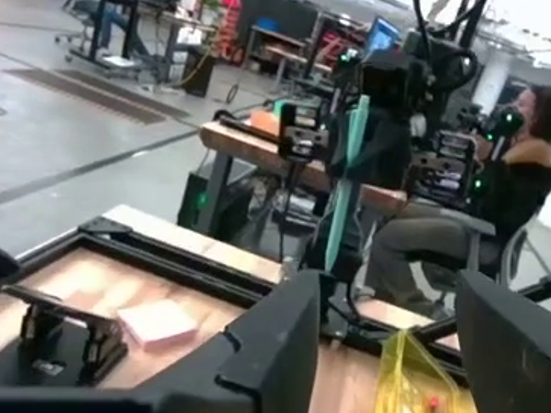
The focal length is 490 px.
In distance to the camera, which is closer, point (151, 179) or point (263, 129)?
point (263, 129)

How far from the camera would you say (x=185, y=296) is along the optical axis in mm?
767

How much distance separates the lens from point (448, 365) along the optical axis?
72.7 centimetres

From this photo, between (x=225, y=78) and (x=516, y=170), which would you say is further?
(x=225, y=78)

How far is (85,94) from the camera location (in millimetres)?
5082

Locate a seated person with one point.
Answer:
[507,173]

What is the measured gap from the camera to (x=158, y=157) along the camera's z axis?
403.6cm

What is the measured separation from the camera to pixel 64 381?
0.538 metres

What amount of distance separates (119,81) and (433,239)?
464.4 centimetres

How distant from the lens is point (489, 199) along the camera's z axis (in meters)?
1.957

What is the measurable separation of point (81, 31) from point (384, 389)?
6.332m

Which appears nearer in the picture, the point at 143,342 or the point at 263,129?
the point at 143,342

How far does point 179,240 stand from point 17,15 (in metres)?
6.096

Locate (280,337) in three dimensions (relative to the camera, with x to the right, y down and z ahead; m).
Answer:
(0.001, 0.019, 0.072)

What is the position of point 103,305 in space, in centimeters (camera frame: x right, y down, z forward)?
(-22.4, 13.2, 69.2)

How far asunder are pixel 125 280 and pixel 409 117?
49.5cm

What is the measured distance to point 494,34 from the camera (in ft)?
15.658

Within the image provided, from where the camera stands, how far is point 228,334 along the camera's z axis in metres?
0.075
